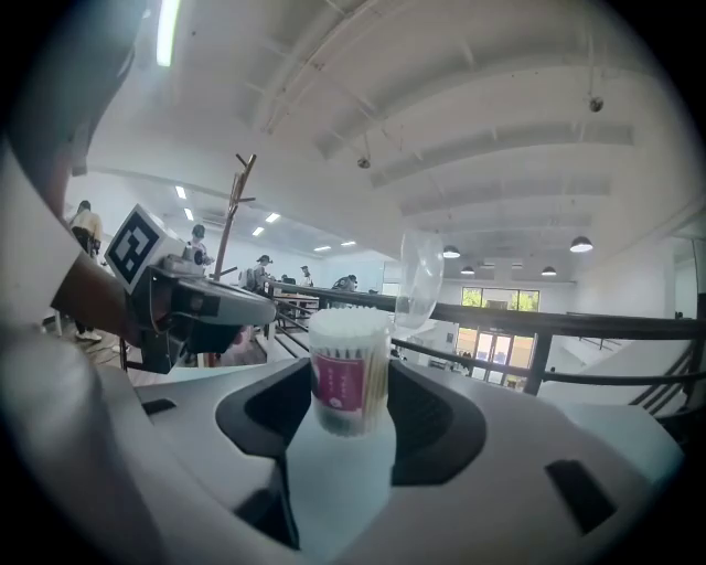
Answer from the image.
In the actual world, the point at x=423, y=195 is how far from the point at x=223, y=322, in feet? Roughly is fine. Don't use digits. seventeen feet
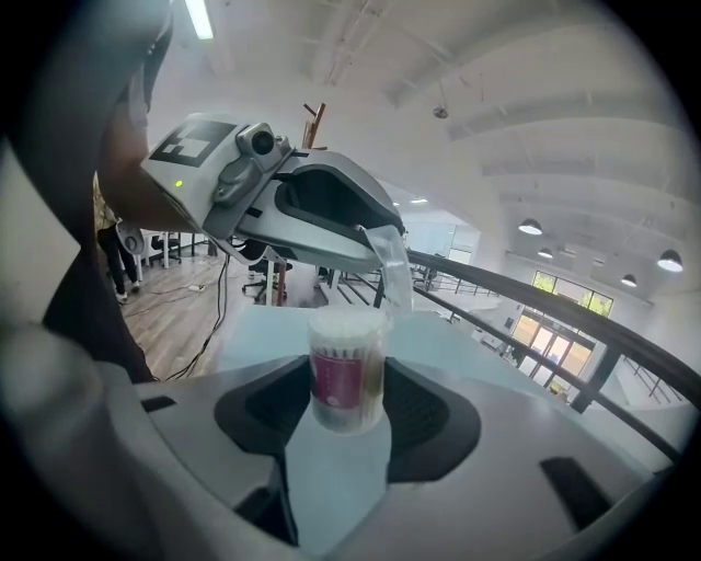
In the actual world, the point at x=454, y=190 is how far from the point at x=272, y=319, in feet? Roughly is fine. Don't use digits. fifteen feet
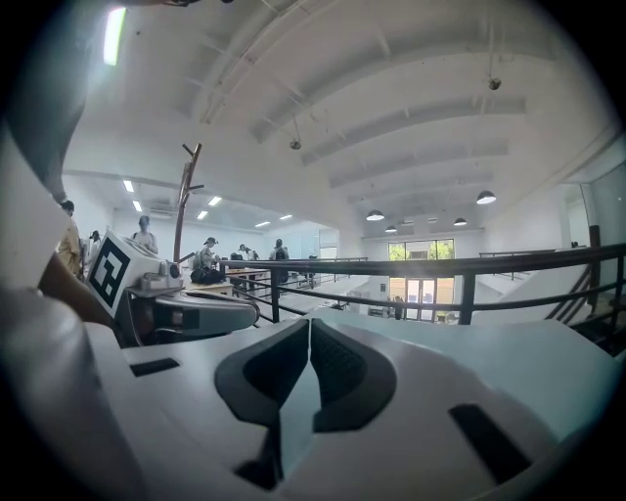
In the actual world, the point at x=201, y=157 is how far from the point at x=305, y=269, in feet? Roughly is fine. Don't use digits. ten feet
